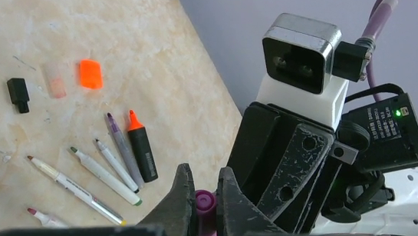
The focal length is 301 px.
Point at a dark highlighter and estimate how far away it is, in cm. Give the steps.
Position in the image: (141, 151)
Endpoints: (129, 110), (151, 180)
Apparent span = √((151 − 129)² + (180 − 110)²) = 73 px
Real span ≈ 10.0 cm
Distance from the camera = focal length × real span ÷ apparent span = 301 × 10.0 ÷ 73 = 41.2 cm
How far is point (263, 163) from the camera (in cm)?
19.5
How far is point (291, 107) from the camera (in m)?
0.21
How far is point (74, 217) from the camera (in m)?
0.32
